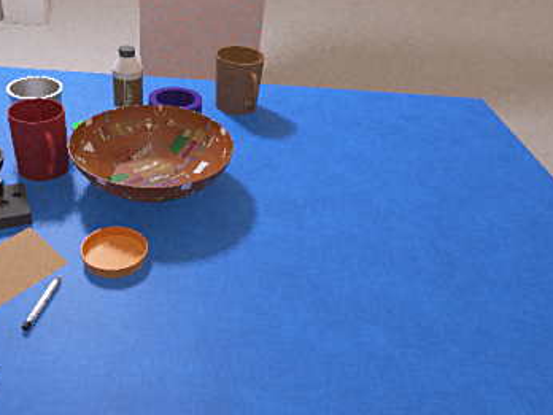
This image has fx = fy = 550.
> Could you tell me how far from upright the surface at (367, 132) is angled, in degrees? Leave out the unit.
90
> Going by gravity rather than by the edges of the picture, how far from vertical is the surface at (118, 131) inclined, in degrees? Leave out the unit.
41
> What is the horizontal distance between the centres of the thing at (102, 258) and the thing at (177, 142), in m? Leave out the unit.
0.194
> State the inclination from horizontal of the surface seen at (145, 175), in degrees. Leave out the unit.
0
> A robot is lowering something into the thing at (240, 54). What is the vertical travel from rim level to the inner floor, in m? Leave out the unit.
0.104
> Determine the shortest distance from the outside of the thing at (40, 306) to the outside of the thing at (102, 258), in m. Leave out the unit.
0.031
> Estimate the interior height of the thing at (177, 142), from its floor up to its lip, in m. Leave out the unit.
0.070
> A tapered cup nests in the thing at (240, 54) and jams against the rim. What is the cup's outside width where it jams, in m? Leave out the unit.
0.092
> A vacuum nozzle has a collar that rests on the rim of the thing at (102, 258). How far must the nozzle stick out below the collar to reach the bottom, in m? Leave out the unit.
0.013
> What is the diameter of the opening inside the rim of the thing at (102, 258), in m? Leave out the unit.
0.084
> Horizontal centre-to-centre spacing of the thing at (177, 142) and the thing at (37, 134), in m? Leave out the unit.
0.180
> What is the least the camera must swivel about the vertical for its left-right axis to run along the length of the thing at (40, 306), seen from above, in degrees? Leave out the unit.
82
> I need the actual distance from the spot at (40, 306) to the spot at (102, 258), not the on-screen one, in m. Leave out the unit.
0.108
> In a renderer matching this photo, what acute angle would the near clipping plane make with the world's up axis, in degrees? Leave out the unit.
36
